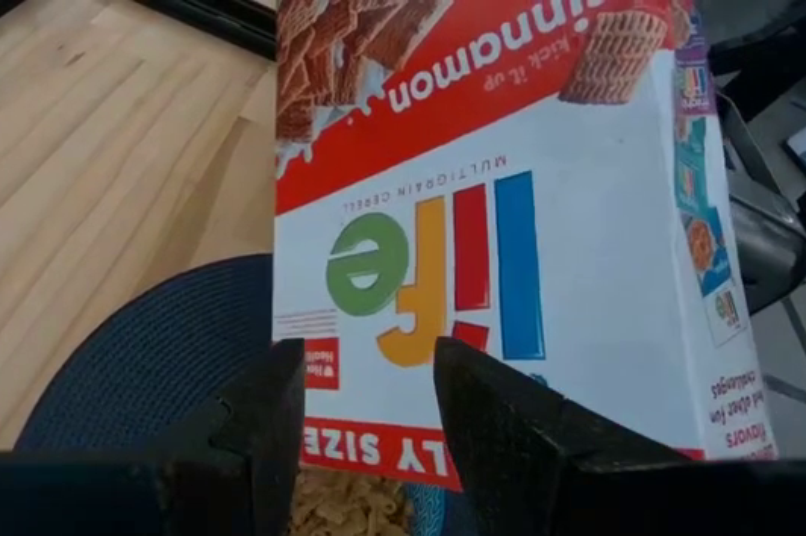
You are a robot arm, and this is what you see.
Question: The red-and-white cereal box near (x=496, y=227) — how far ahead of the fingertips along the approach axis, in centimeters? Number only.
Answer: 8.7

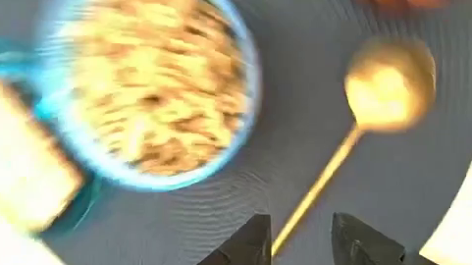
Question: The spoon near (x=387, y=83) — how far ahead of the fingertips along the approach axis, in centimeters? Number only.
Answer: 10.2

